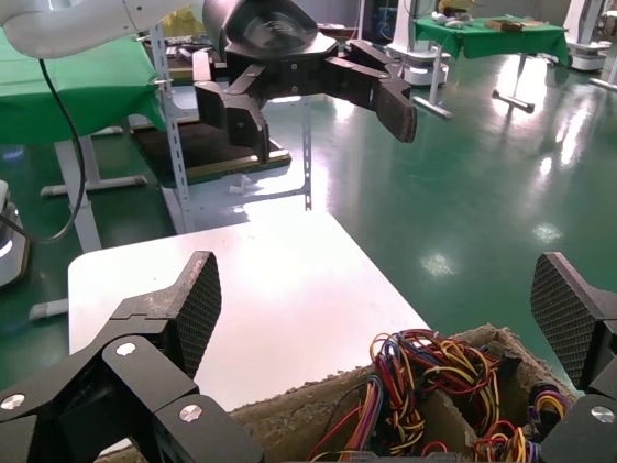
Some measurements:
What's the depth to the point at column 412, row 410 (m)? -> Around 0.39 m.
How far is it from the point at column 609, row 340 over to the point at column 405, row 188 (m)? -> Around 2.59 m.
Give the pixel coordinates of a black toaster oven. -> No black toaster oven in this image.
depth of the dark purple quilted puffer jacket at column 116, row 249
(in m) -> Not in this picture.
At what distance from the camera does the bundles at column 425, row 386 appear (m)? -> Around 0.42 m.
